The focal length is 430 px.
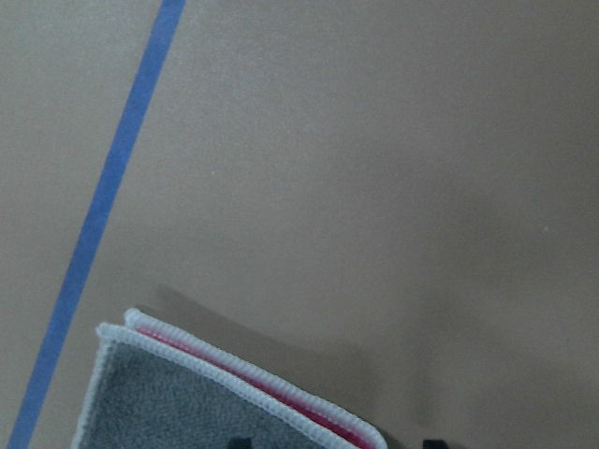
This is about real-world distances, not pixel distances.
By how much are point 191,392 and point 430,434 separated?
0.095 meters

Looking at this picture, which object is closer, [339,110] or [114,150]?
[339,110]

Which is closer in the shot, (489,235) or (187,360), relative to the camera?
(489,235)

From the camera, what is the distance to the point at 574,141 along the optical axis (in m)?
0.149

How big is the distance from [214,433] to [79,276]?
0.090 metres

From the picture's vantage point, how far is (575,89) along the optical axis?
148mm

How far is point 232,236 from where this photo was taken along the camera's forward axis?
175 mm

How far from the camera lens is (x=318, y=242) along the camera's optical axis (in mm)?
168

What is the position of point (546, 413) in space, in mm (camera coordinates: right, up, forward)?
(87, -67, 152)

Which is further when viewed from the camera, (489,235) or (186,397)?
(186,397)

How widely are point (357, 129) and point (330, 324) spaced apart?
0.075 meters

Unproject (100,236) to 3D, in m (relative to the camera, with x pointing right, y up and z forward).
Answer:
(-0.087, -0.006, 0.188)

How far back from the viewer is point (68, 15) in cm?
18.9

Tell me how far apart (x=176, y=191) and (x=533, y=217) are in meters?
0.137

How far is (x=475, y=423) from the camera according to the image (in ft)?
0.514

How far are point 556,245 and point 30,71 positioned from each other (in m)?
0.229

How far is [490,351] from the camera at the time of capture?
0.510 feet

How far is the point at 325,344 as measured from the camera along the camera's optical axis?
0.168m

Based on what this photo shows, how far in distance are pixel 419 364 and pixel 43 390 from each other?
0.166 metres

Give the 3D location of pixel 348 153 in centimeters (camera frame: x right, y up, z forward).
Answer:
(1.9, 2.6, 16.5)

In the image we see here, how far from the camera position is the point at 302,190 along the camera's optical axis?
6.65 inches
